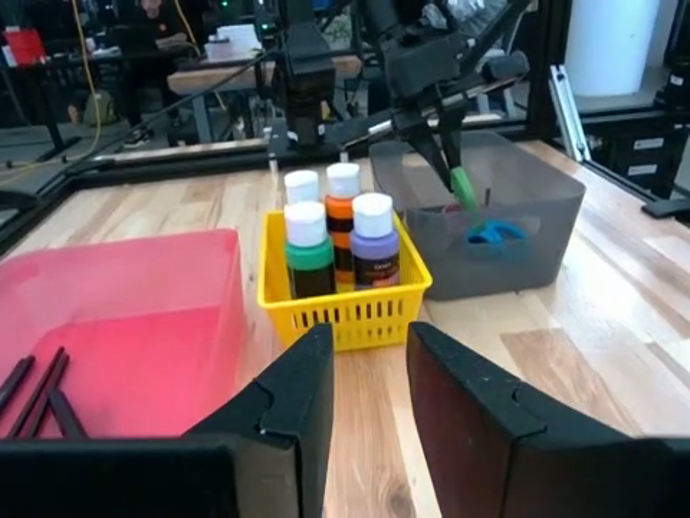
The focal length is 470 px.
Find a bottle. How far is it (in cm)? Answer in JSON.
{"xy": [374, 239], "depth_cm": 31.1}
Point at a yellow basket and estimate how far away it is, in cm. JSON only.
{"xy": [370, 315], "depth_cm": 31.3}
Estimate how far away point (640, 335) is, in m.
0.322
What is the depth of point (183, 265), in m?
0.384
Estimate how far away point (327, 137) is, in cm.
70.3
